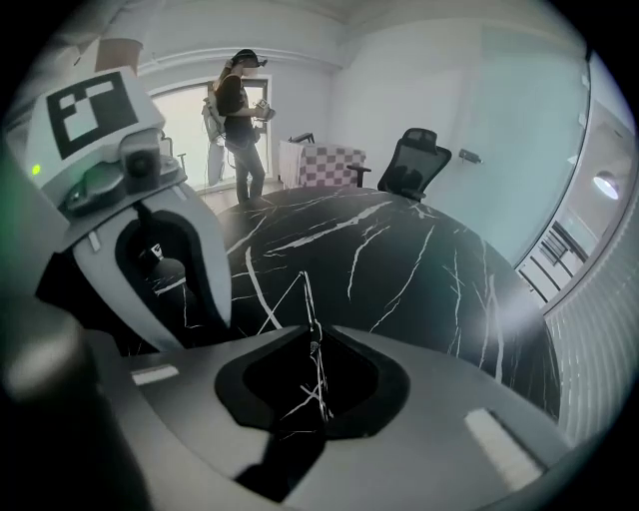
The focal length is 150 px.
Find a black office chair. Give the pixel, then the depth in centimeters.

(411, 161), 108.2 centimeters

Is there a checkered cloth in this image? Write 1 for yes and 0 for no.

1

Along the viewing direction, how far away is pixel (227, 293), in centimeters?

9.3 centimeters

